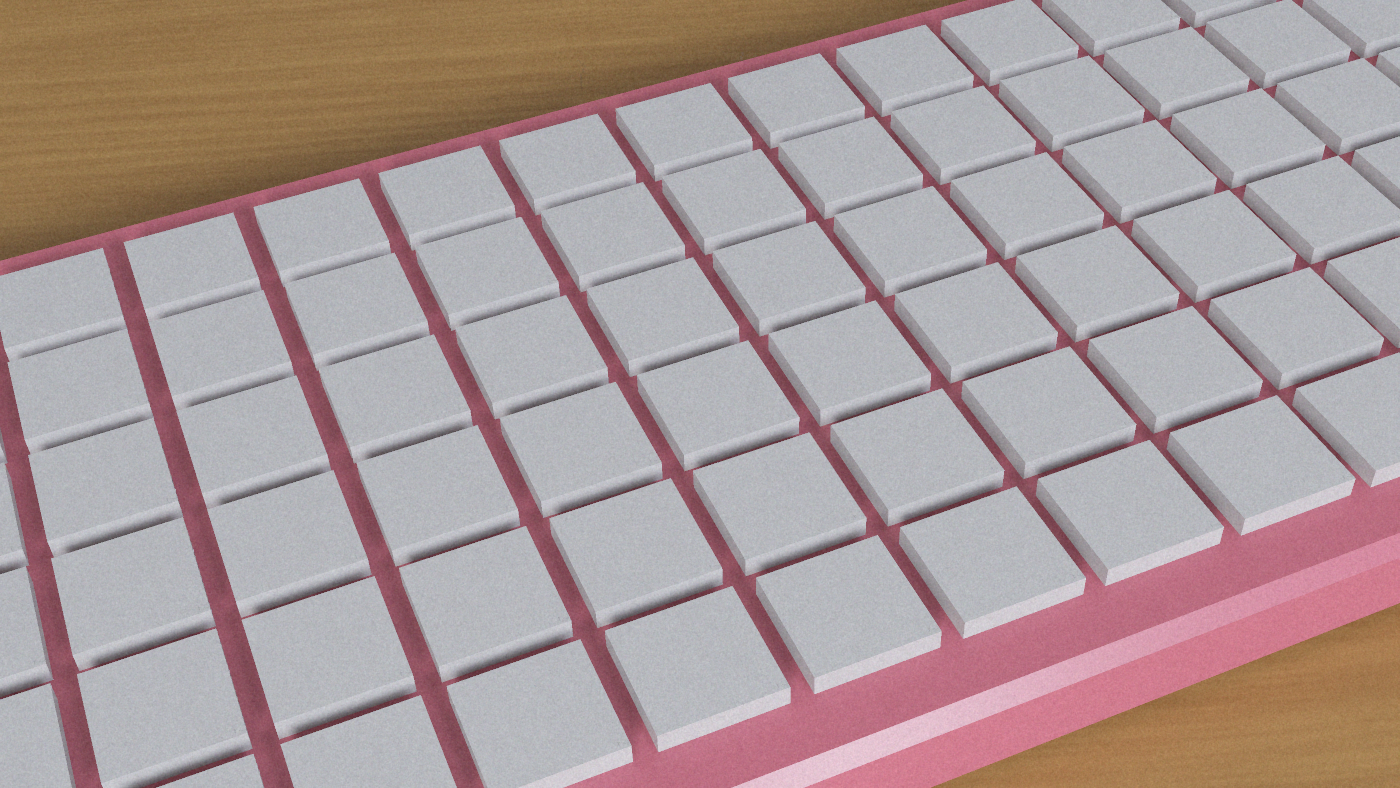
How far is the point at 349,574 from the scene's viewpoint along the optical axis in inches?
8.66

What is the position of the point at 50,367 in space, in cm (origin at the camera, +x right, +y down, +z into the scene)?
(-8.7, -0.4, 24.5)

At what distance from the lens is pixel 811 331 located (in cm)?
24.6

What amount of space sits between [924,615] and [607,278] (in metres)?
0.07

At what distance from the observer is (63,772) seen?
0.20m

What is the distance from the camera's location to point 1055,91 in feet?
0.93

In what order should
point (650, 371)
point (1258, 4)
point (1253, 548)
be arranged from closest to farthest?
1. point (1253, 548)
2. point (650, 371)
3. point (1258, 4)

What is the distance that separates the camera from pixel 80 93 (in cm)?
32.1

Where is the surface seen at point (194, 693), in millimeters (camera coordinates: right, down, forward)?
(-57, 34, 206)

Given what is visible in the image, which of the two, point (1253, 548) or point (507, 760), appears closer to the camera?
point (507, 760)

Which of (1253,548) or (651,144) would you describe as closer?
(1253,548)

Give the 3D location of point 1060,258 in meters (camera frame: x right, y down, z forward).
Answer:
(0.050, -0.019, 0.255)

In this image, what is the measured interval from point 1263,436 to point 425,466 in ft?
0.34

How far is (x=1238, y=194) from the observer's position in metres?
0.27

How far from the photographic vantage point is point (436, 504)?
0.739ft

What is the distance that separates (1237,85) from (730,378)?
102 mm

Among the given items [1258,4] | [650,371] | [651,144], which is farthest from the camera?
[1258,4]

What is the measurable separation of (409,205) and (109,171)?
67mm

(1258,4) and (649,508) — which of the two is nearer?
(649,508)

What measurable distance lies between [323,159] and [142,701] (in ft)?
0.41

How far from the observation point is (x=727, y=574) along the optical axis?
0.721ft

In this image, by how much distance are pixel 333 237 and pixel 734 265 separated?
58mm

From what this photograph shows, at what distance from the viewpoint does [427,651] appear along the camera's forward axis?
21.3 centimetres
